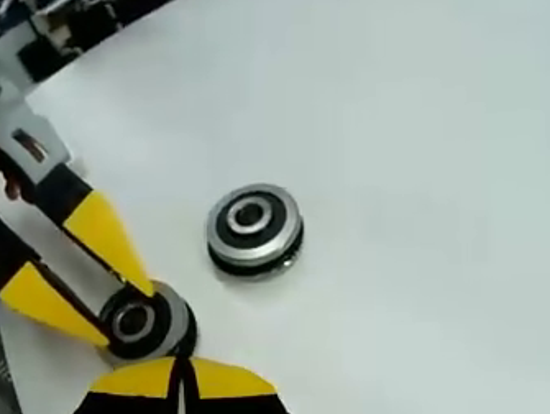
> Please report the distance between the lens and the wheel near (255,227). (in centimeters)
14.2
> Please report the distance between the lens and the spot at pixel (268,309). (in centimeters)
14.0
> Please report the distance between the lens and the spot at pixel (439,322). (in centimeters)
12.1
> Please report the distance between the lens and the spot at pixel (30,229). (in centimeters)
20.4
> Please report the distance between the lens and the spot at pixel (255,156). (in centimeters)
20.3
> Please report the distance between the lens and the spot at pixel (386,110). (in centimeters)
20.6
